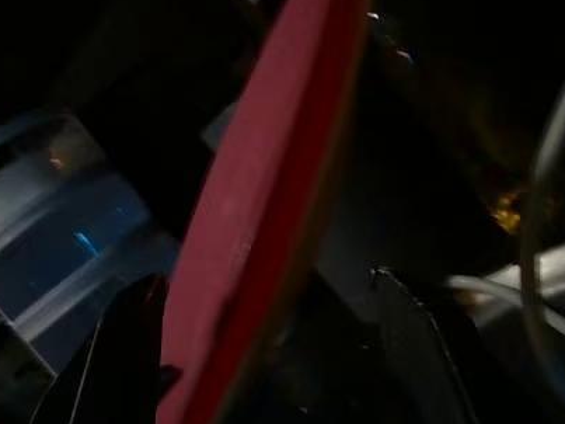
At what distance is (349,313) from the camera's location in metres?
0.620

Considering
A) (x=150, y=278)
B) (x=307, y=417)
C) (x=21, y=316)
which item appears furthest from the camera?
(x=21, y=316)

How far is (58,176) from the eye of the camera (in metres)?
0.681

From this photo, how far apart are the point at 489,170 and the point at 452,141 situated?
0.130ft

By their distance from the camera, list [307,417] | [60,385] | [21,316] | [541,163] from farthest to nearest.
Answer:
[21,316]
[307,417]
[541,163]
[60,385]

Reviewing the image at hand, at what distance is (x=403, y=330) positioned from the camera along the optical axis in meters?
0.094

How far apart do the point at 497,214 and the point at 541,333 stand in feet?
0.650

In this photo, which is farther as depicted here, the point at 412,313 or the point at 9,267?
the point at 9,267

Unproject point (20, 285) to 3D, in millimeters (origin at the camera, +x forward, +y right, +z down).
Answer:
(658, -318, 89)

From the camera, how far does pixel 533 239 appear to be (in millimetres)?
345

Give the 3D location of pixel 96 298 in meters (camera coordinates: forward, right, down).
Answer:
(0.652, -0.221, 0.101)

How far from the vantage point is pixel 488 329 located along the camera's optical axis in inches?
19.14

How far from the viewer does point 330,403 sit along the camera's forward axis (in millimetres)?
475

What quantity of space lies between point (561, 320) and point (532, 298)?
134 mm

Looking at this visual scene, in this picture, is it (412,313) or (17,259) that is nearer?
(412,313)

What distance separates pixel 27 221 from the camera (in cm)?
65.3

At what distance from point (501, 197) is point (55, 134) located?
54.0 centimetres

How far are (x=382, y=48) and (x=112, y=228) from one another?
1.291ft

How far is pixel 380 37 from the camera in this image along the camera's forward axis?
1.558 feet

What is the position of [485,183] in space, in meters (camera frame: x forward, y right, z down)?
(0.497, 0.172, -0.025)

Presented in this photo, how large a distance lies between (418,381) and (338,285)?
18.21 inches

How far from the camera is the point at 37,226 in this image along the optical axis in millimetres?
657

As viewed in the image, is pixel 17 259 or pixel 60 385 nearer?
pixel 60 385
